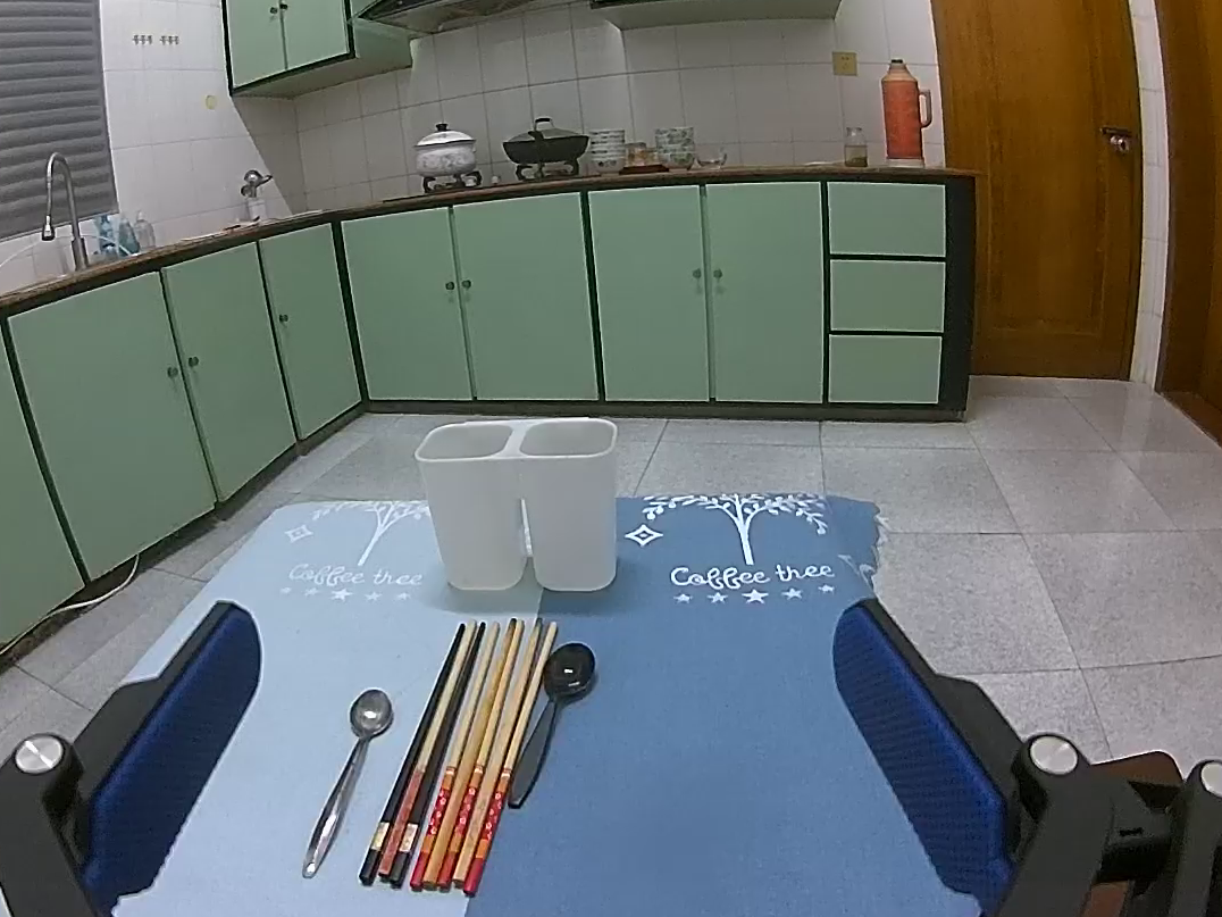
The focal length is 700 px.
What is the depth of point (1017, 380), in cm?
224.6
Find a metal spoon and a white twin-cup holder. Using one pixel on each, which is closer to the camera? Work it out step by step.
Metal spoon: pixel (373, 711), depth ~ 41.9 cm
White twin-cup holder: pixel (555, 465), depth ~ 50.2 cm
Depths: 41.9 < 50.2
Answer: metal spoon
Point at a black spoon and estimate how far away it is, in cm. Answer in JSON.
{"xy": [568, 680], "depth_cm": 43.4}
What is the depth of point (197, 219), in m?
2.354
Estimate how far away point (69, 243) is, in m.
1.818
